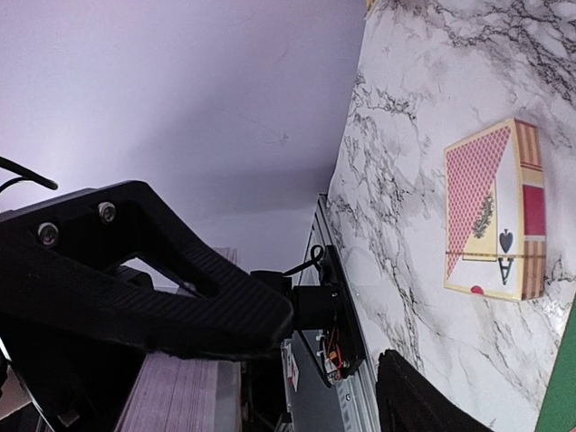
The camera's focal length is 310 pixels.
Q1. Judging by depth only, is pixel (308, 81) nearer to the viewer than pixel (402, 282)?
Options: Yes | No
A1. No

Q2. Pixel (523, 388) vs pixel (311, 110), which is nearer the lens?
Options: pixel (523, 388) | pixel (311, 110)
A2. pixel (523, 388)

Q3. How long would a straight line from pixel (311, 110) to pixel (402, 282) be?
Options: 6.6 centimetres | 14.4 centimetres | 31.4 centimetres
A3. 31.4 centimetres

